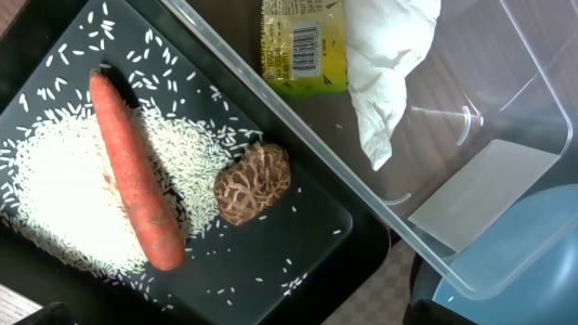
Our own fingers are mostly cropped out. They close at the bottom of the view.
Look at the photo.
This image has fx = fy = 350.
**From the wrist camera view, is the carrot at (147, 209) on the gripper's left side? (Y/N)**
Y.

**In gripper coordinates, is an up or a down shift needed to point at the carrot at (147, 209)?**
Down.

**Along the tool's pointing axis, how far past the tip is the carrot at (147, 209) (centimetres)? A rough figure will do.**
Approximately 13 centimetres.

